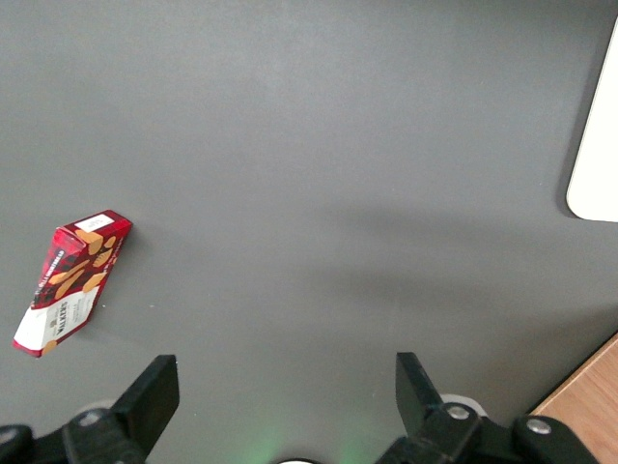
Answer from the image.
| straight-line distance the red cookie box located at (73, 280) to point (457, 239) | 54.0 cm |
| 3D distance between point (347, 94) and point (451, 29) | 14.3 cm |
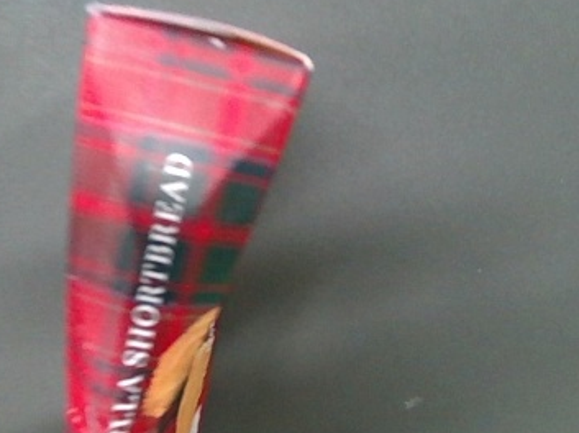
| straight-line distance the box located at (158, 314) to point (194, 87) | 4.4 cm |
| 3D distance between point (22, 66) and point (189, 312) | 12.7 cm |
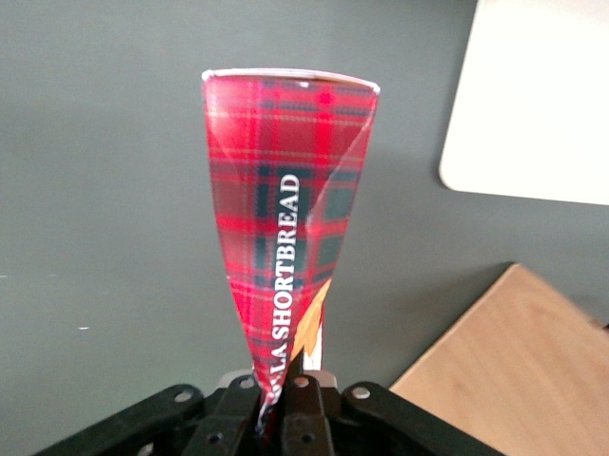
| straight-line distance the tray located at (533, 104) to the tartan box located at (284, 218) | 52.8 cm |
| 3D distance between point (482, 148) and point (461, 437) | 49.5 cm |
